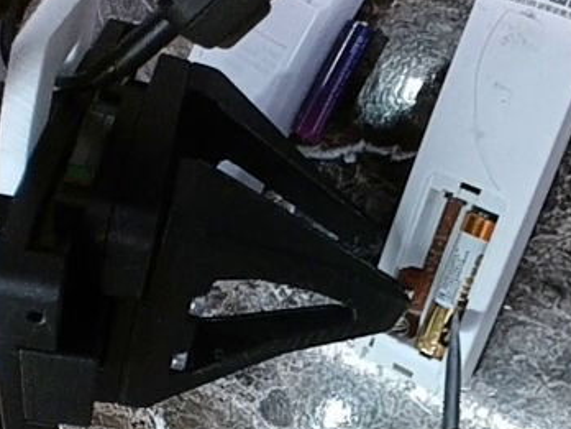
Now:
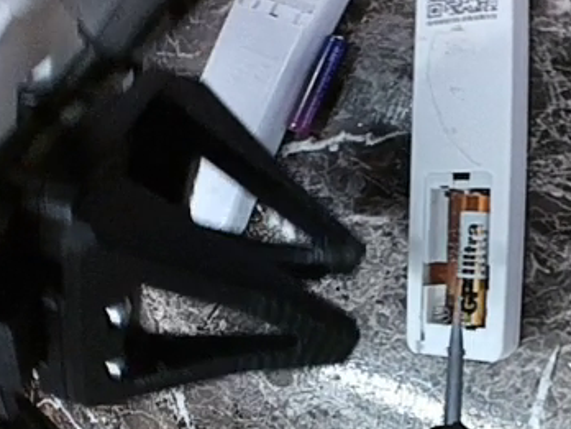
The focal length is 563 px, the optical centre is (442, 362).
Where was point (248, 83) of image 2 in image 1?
[249, 72]
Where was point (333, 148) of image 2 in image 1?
[350, 159]
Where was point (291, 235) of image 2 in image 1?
hidden
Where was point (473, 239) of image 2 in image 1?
moved
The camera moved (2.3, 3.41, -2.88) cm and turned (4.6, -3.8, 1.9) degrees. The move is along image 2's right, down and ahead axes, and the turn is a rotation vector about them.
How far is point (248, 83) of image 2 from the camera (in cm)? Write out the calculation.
In image 1: (249, 72)
Lens distortion: too large to triangulate
Depth by eye ≈ 20.6 cm
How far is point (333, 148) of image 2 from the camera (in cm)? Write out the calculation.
In image 1: (350, 159)
Lens distortion: too large to triangulate
Depth by eye ≈ 21.5 cm
